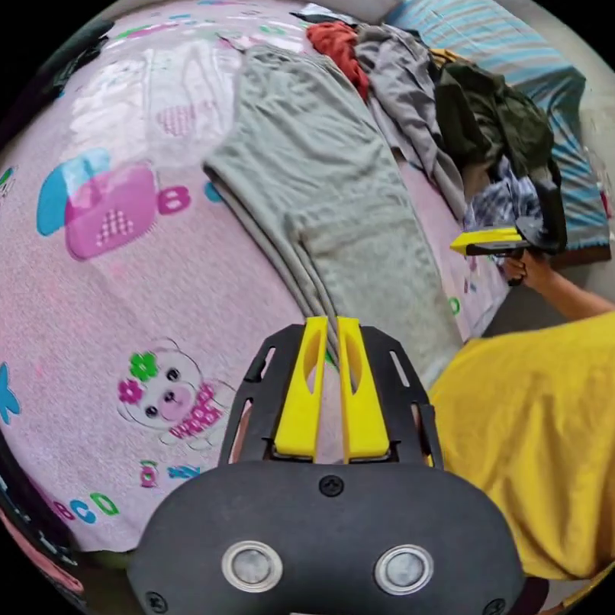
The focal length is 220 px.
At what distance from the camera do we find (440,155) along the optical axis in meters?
0.507

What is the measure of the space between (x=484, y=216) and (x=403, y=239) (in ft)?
2.053

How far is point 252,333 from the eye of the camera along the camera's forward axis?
11.50 inches

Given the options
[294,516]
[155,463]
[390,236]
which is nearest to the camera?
[294,516]

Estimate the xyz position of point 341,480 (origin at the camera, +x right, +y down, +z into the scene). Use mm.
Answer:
(8, 45, 45)

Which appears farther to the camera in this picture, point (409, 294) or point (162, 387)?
point (409, 294)

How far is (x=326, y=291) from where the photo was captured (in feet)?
1.017

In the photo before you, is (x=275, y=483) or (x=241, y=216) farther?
(x=241, y=216)

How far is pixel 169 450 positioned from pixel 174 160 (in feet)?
1.448

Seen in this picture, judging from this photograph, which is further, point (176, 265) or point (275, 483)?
point (176, 265)

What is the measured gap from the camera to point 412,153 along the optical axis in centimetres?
51.3

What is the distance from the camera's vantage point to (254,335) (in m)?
0.292

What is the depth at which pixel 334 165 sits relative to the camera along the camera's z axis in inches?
14.59

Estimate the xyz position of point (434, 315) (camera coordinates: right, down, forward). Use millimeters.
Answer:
(284, 14, 430)

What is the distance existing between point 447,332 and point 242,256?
18.52 inches

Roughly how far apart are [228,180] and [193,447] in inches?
14.92

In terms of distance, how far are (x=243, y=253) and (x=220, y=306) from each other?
81 mm

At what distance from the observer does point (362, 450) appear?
0.058m

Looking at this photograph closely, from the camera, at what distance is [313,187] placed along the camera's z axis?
35.0 cm

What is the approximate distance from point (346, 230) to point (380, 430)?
13.29 inches

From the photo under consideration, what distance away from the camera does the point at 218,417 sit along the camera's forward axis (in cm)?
26.4

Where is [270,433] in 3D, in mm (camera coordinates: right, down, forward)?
(-13, 42, 64)

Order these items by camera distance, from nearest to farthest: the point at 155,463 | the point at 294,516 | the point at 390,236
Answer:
1. the point at 294,516
2. the point at 155,463
3. the point at 390,236
